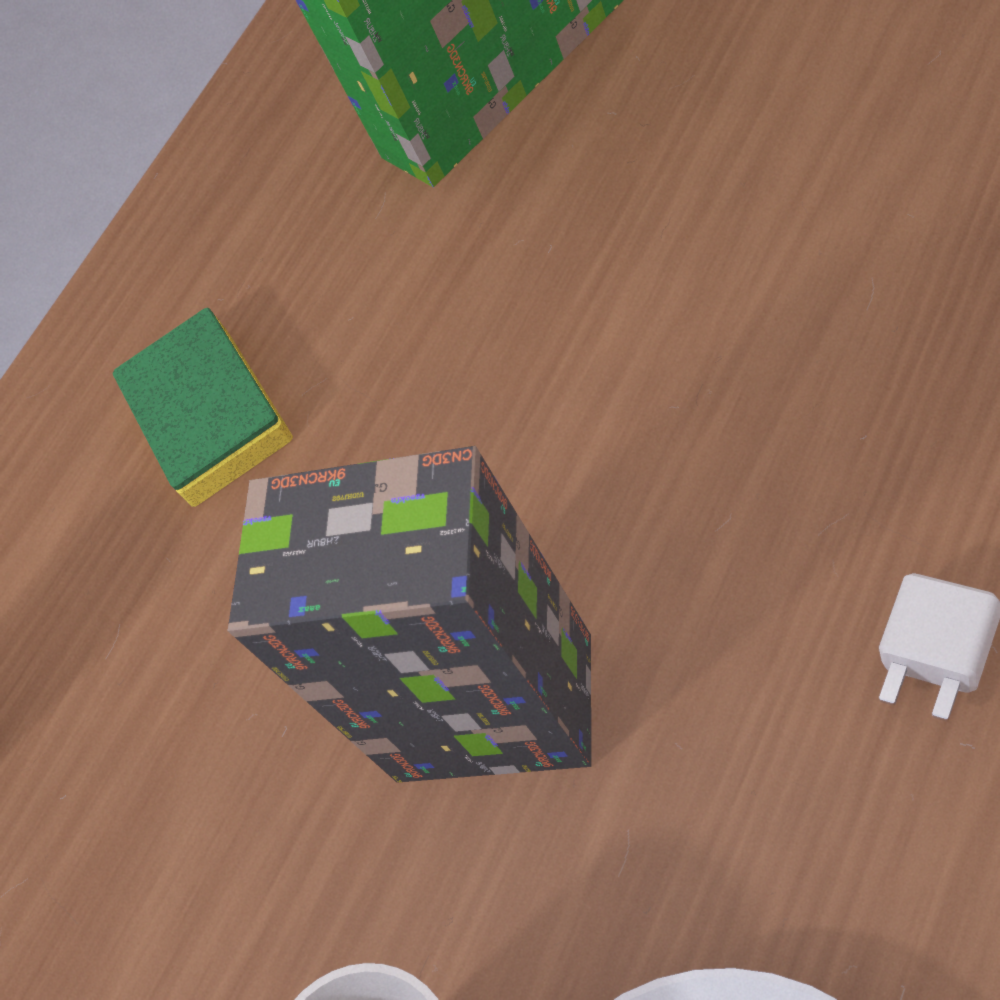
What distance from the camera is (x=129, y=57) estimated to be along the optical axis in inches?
90.36

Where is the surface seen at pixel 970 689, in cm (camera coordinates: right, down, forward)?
(19.5, 7.8, 56.9)

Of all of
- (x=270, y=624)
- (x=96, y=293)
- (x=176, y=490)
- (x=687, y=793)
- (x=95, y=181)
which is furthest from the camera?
(x=95, y=181)

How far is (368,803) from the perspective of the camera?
637mm

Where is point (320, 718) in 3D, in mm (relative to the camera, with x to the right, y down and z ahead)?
(-87, 106, 668)

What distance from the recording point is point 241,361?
77.2 centimetres

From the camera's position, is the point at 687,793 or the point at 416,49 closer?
the point at 687,793

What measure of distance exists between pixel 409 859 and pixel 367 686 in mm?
116

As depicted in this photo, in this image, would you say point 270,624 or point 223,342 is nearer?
point 270,624

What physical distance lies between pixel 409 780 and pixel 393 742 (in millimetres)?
48

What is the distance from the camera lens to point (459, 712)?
1.841ft

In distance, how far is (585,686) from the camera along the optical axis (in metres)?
0.620

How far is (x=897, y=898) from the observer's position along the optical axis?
1.782ft

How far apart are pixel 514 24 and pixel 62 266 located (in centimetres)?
143.3

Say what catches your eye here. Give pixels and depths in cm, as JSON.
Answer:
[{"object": "sponge", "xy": [201, 407], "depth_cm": 76.3}, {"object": "plug", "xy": [938, 638], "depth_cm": 56.6}]

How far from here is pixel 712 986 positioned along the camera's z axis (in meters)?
0.526

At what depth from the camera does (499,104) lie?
2.731 feet

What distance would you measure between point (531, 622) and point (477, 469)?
0.076m
